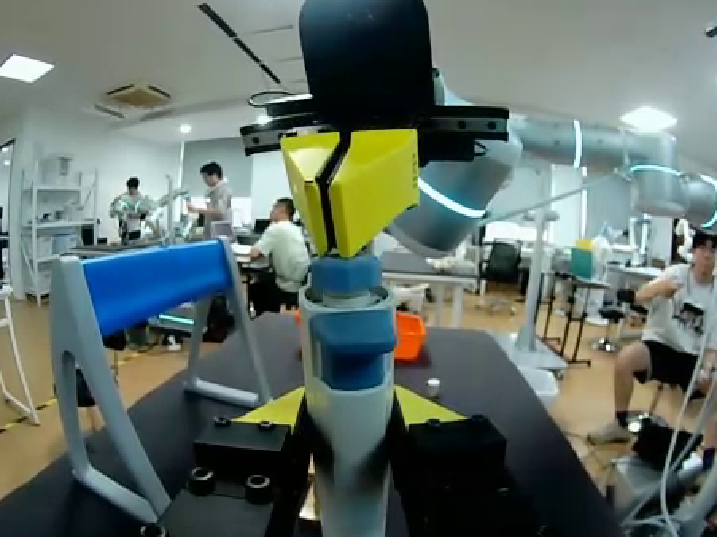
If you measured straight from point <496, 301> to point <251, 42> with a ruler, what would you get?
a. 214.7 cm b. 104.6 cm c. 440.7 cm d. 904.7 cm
c.
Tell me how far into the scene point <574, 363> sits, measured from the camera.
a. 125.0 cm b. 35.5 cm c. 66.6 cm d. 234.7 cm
d.
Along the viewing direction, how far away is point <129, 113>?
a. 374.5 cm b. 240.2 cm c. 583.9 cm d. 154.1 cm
a.
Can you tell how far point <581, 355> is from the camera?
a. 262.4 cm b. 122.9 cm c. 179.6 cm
a.
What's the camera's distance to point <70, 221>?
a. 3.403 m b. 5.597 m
a.
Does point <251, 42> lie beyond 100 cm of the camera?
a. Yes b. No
a.
